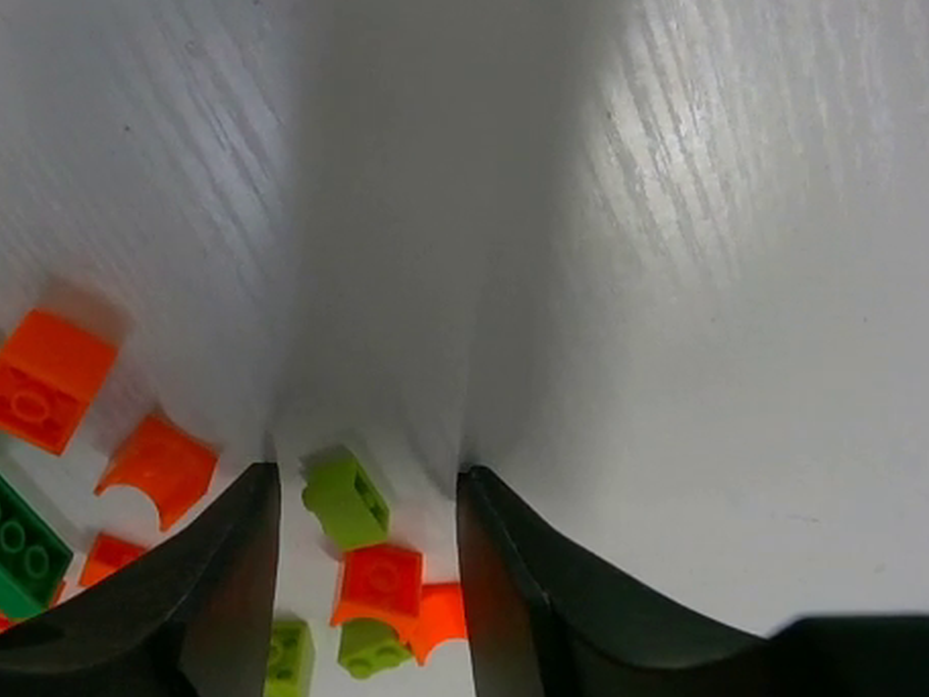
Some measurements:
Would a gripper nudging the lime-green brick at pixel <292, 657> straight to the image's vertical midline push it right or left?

right

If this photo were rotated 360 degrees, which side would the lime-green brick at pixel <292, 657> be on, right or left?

left

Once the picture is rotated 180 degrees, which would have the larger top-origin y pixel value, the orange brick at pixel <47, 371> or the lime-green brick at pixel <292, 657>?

the orange brick

